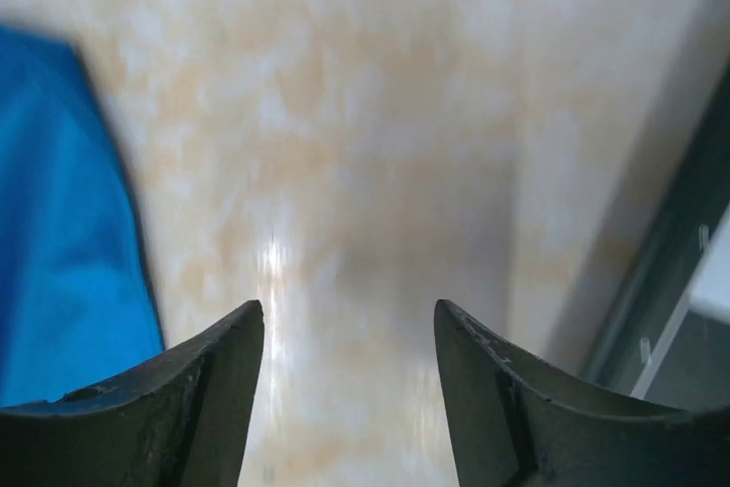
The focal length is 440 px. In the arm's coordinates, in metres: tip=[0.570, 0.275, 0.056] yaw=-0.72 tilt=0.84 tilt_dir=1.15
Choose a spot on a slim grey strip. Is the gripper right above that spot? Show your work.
Slim grey strip: at (674, 322)
Where the gripper would land: (369, 293)
Offset right in the image ≈ 0.096 m
Offset up in the image ≈ 0.001 m
Image right, in the arm's axes = (cos(yaw), sin(yaw)) = (cos(-0.72), sin(-0.72)) = (0.752, -0.659)
Image up, in the arm's axes = (-sin(yaw), cos(yaw)) = (0.659, 0.752)
Move = offset right × image right + offset up × image up = 0.096 × (0.752, -0.659) + 0.001 × (0.659, 0.752) = (0.073, -0.063) m
Goal = tip + move = (0.570, 0.275) + (0.073, -0.063) = (0.643, 0.212) m
Length of the move = √(0.073² + (-0.063)²) = 0.096 m
Lined up (within 0.02 m)? 0.096 ≥ 0.02, so no
